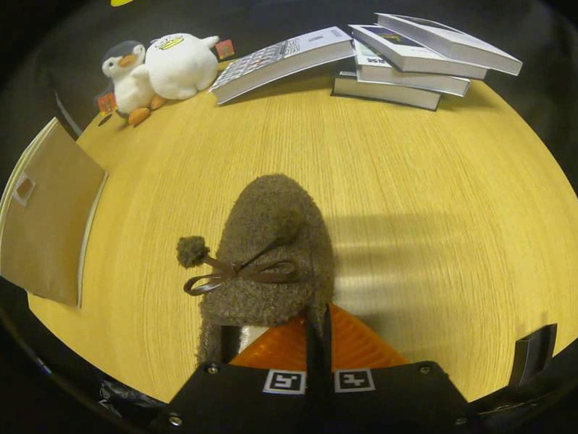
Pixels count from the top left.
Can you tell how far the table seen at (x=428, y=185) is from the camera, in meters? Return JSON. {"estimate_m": 0.219}
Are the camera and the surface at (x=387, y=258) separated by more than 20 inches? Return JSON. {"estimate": false}
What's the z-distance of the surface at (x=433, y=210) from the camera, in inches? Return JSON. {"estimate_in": 8.1}
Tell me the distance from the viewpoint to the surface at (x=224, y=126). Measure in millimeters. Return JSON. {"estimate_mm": 327}
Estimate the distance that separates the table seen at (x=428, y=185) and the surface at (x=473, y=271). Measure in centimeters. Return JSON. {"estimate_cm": 11.4}
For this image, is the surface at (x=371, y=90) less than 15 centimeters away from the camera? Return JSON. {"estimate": false}
